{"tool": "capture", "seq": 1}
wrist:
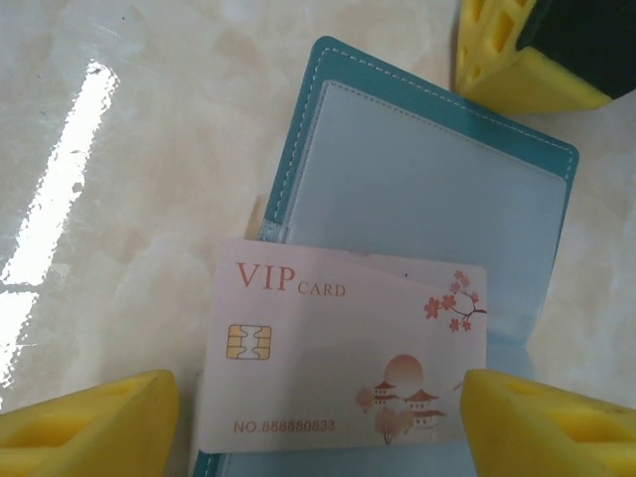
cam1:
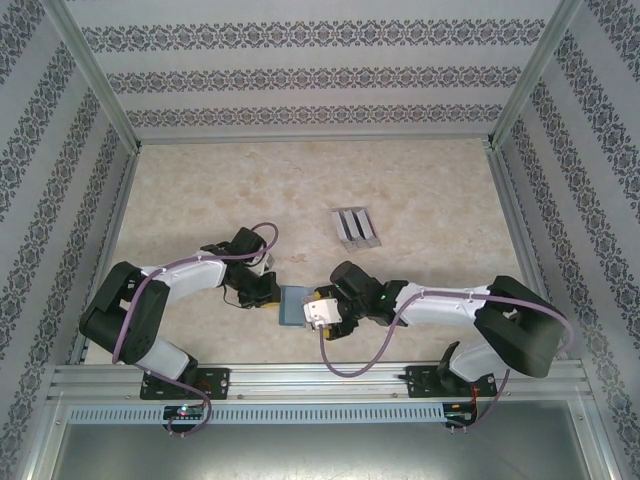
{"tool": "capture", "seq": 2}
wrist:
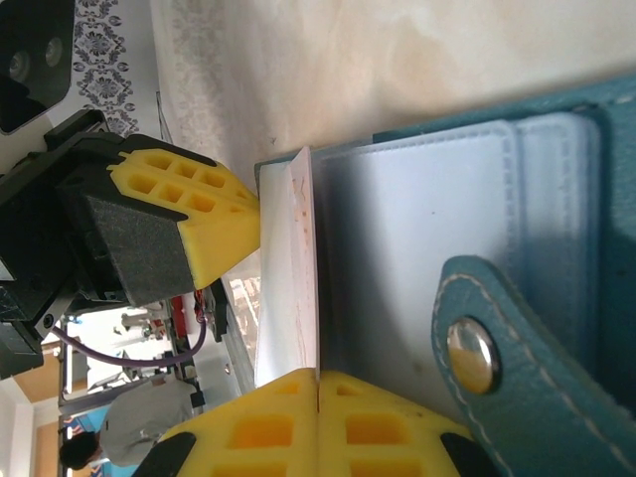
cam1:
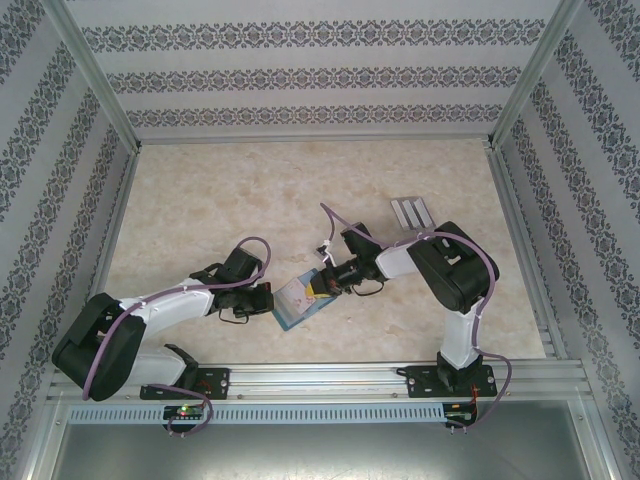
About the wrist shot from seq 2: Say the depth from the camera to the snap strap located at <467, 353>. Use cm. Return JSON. {"answer_cm": 5.7}
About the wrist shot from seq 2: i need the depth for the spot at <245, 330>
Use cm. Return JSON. {"answer_cm": 27.4}
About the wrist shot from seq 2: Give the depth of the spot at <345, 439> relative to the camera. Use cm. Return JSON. {"answer_cm": 6.2}
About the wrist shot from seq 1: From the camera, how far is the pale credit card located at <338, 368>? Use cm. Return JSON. {"answer_cm": 10.8}
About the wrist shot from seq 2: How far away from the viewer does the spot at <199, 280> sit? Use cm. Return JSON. {"answer_cm": 15.9}
